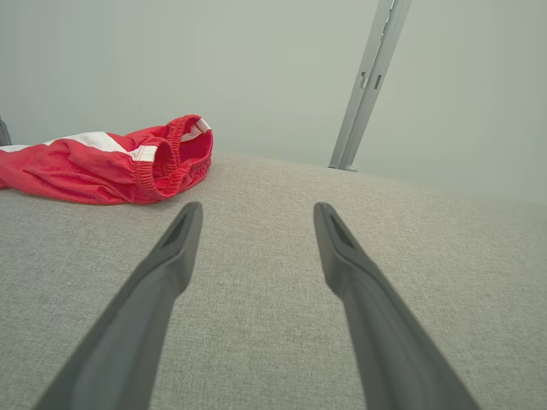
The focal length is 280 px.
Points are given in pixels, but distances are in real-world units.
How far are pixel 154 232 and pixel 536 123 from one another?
1.034 metres

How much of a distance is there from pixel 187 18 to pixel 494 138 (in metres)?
0.886

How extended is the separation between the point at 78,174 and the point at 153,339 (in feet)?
0.958

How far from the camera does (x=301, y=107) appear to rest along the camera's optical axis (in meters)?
0.744

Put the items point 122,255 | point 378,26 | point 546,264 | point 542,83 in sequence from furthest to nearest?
point 542,83 → point 378,26 → point 546,264 → point 122,255

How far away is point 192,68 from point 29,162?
487mm

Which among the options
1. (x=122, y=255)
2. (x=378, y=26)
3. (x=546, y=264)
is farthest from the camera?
(x=378, y=26)

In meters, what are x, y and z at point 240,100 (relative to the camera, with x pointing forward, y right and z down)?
(0.723, -0.089, -0.278)

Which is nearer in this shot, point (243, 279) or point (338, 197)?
point (243, 279)

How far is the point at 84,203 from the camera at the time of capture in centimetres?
28.0

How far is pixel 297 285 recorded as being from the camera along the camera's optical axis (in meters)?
0.249

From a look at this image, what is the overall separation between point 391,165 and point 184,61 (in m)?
0.649

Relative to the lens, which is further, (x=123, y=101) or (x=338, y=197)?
(x=123, y=101)

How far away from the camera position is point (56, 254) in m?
0.225

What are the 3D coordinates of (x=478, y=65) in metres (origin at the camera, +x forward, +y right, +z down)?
(0.713, 0.513, -0.350)

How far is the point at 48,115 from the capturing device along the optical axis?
2.312 feet

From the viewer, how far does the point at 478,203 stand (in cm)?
48.1

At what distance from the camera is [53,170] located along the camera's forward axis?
0.283 metres

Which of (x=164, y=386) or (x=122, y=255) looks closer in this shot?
(x=164, y=386)

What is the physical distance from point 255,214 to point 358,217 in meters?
0.130

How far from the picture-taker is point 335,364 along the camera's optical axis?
20.3cm

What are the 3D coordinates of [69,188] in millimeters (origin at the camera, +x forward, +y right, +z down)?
(275, -217, -17)

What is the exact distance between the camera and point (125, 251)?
0.241 m
